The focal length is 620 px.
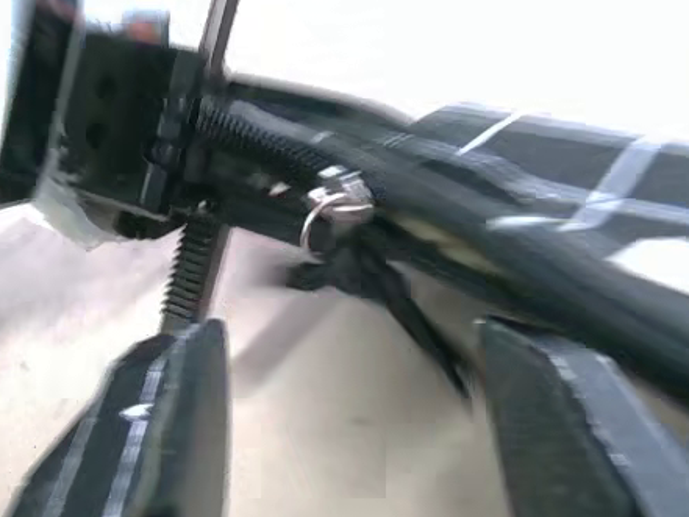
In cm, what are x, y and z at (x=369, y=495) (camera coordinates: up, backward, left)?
(-5.5, -14.3, -0.6)

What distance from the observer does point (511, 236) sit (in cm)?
10.1

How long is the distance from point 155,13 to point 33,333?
5.56 inches

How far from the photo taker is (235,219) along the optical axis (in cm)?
12.7

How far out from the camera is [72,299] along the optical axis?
0.217m

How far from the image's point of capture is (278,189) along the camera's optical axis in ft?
0.400

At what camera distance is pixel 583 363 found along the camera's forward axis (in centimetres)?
7.9

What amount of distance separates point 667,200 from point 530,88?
6.8cm

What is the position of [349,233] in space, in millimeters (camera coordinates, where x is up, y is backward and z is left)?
(5, -121, -1)

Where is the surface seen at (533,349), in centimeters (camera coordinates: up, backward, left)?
(-1.2, -8.4, -2.5)

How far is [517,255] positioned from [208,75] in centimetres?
6.9

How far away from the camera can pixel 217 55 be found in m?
0.127

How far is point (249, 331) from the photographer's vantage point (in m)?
0.181

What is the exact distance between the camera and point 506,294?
103 millimetres

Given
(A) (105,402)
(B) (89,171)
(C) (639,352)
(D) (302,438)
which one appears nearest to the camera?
(A) (105,402)

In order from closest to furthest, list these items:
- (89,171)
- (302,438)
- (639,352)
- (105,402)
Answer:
(105,402), (639,352), (89,171), (302,438)

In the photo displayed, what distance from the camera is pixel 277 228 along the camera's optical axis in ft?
0.409

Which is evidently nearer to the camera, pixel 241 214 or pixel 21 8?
pixel 21 8

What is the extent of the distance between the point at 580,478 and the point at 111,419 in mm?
51

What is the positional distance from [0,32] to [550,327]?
91mm

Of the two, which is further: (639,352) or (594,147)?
(594,147)

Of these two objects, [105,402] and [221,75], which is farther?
[221,75]
